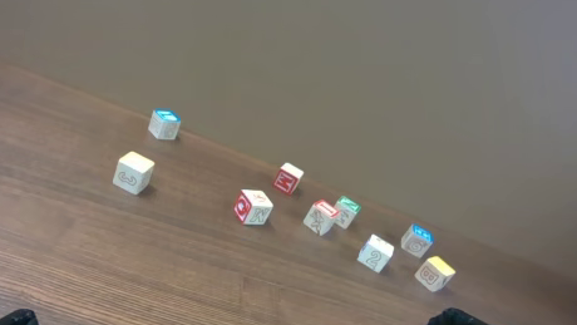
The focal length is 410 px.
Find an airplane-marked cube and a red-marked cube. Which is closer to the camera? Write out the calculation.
Airplane-marked cube: at (133, 171), depth ≈ 42.2 cm
Red-marked cube: at (289, 175), depth ≈ 56.9 cm
Depths: 42.2 < 56.9
Closer: airplane-marked cube
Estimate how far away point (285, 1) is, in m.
0.537
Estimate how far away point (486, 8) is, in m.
0.538
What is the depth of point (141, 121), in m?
0.590
